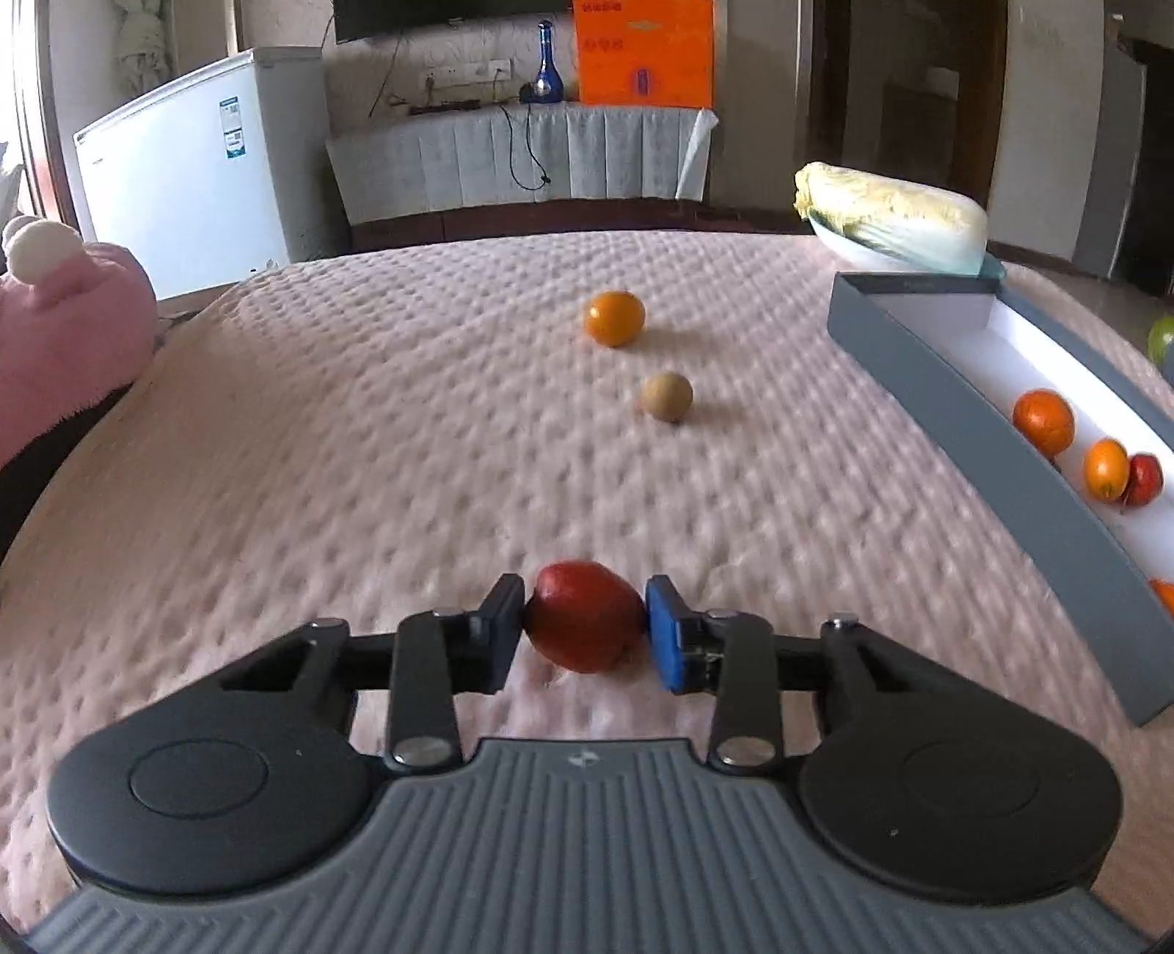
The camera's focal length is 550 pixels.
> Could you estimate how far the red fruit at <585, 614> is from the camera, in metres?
The camera is 0.142 m from the red fruit at <585, 614>.
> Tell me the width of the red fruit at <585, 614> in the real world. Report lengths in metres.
Roughly 0.032 m.
